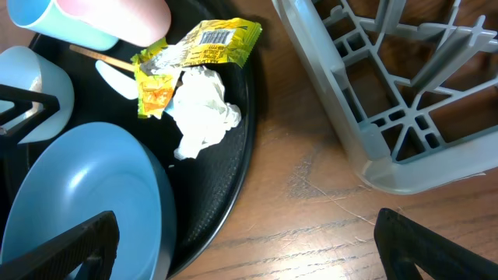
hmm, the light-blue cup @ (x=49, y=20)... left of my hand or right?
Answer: left
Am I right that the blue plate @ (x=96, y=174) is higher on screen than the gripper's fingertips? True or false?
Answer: True
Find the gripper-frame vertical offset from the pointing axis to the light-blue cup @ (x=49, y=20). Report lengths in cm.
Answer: up by 7.5
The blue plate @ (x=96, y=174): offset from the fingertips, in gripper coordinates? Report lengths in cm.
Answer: left by 16.8; down by 8.1; forward by 16.4
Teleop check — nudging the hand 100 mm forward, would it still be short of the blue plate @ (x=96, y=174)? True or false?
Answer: True
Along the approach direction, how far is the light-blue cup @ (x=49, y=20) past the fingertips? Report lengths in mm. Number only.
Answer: 178
